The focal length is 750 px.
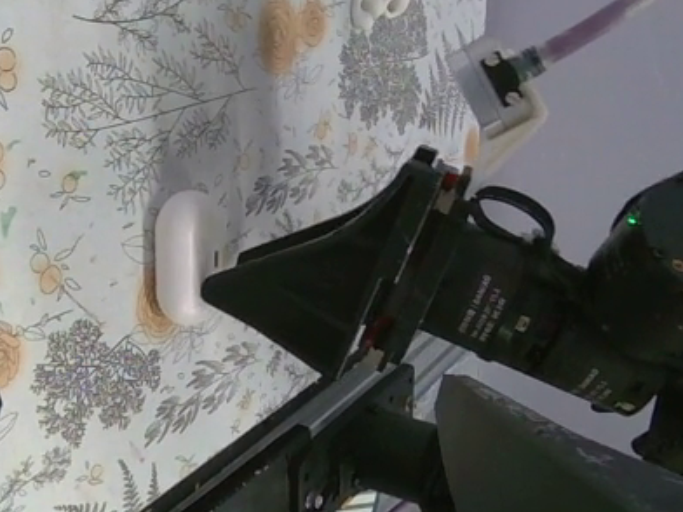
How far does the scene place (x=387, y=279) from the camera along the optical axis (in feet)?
1.062

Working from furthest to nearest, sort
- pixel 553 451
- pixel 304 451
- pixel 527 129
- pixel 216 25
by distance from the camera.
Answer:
pixel 304 451
pixel 216 25
pixel 527 129
pixel 553 451

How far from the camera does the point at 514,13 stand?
774 mm

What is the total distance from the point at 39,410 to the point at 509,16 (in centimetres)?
62.7

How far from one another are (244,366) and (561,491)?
0.367m

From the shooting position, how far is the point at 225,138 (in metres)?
0.406

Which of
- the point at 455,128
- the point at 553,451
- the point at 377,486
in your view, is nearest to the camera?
the point at 553,451

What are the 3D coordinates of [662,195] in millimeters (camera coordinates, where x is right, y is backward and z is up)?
(118, -302, 22)

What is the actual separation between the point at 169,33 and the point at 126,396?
17.8 centimetres

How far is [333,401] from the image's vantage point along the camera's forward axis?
1.858 ft

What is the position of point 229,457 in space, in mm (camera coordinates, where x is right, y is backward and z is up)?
(-70, -453, -124)

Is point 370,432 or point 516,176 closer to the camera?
point 370,432

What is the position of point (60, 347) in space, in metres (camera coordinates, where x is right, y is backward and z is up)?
(-0.124, -0.316, -0.040)

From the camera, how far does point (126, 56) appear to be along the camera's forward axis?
0.332 metres

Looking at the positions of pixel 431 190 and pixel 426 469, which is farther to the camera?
pixel 426 469

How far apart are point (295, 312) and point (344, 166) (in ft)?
0.682

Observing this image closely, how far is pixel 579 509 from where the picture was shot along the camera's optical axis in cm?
9.4

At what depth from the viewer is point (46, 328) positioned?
0.306 m

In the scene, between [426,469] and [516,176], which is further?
[516,176]

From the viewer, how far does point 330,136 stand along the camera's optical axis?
510 mm

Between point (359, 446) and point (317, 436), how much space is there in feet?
0.165

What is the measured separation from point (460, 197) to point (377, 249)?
0.041 meters

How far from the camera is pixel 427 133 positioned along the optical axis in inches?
26.14
